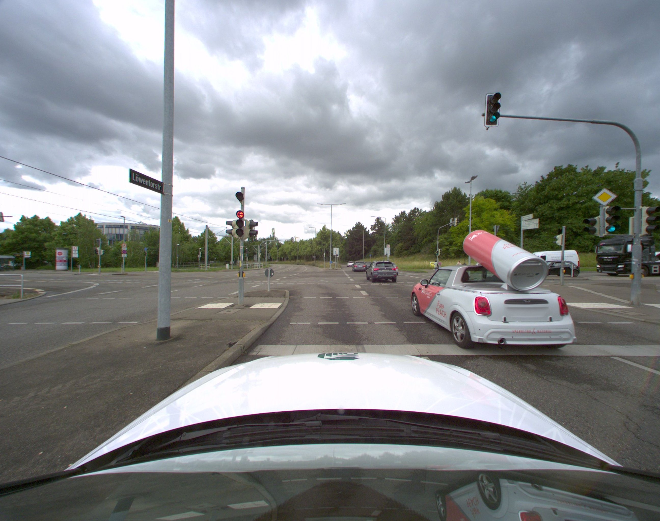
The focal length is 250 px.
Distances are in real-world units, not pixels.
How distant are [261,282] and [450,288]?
49.5 feet

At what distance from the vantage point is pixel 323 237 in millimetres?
62873

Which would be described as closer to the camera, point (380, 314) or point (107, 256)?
point (380, 314)

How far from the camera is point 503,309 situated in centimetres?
360

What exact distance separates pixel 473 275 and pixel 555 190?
54300 mm

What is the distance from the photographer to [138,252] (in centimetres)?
4550

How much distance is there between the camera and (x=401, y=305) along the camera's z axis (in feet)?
26.7

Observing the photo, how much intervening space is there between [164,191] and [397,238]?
7475 cm

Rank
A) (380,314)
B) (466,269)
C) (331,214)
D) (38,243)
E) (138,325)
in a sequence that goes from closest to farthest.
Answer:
(466,269)
(138,325)
(380,314)
(331,214)
(38,243)

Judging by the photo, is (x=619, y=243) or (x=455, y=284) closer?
(x=455, y=284)

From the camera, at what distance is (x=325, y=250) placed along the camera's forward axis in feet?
172

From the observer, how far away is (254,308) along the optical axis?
772cm

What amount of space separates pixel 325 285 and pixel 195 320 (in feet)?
31.0

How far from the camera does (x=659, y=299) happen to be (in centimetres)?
879

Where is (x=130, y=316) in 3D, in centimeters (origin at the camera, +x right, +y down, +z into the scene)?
(-574, 158, 694)

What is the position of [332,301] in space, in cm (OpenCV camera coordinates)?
(-8, 155, 916)

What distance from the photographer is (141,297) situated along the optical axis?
35.5 feet

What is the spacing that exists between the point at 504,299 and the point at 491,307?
0.65 ft

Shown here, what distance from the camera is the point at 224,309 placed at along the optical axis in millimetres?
7542

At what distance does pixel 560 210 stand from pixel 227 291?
58.9 meters

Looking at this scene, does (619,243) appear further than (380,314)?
Yes

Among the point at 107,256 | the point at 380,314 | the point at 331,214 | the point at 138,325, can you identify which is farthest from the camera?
the point at 107,256

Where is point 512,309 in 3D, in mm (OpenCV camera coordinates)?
(2581, 723, 3582)
